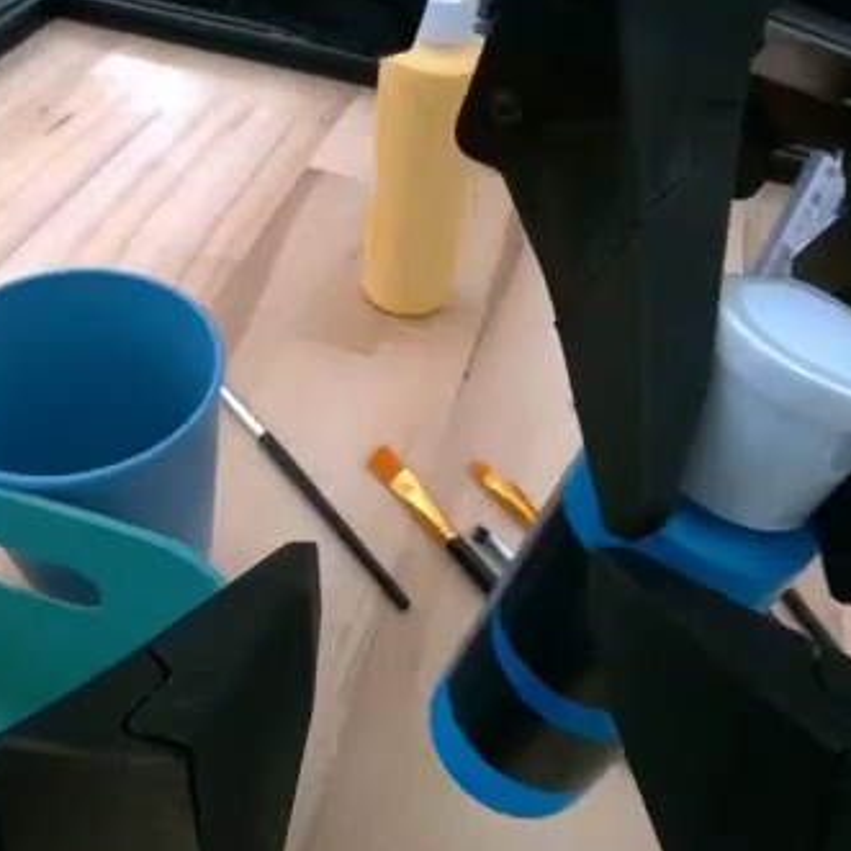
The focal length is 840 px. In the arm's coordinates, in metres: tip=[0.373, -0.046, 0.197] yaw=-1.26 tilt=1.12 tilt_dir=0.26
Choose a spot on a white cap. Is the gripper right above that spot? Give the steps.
White cap: at (456, 32)
Spot straight below the gripper: (412, 745)
Gap right in the picture ≈ 0.022 m
Gap up in the picture ≈ 0.297 m
Picture right, in the arm's axes = (cos(yaw), sin(yaw)) = (cos(-1.26), sin(-1.26)) = (0.306, -0.952)
Picture up, in the arm's axes = (-sin(yaw), cos(yaw)) = (0.952, 0.306)
Move = gap right * picture right + gap up * picture up = 0.022 * (0.306, -0.952) + 0.297 * (0.952, 0.306) = (0.289, 0.070) m
Goal = tip + move = (0.373, -0.046) + (0.289, 0.070) = (0.662, 0.024) m
Length of the move = sqrt(0.289^2 + 0.070^2) = 0.297 m
Lined up (within 0.02 m)? 0.297 >= 0.02, so no
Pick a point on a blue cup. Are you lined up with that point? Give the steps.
Blue cup: at (65, 379)
Spot straight below the gripper: (412, 745)
Gap right in the picture ≈ -0.105 m
Gap up in the picture ≈ 0.143 m
Picture right, in the arm's axes = (cos(yaw), sin(yaw)) = (cos(-1.26), sin(-1.26)) = (0.306, -0.952)
Picture up, in the arm's axes = (-sin(yaw), cos(yaw)) = (0.952, 0.306)
Move = gap right * picture right + gap up * picture up = -0.105 * (0.306, -0.952) + 0.143 * (0.952, 0.306) = (0.104, 0.144) m
Goal = tip + move = (0.373, -0.046) + (0.104, 0.144) = (0.477, 0.098) m
Length of the move = sqrt(0.104^2 + 0.144^2) = 0.178 m
Lined up (within 0.02 m)? 0.178 >= 0.02, so no
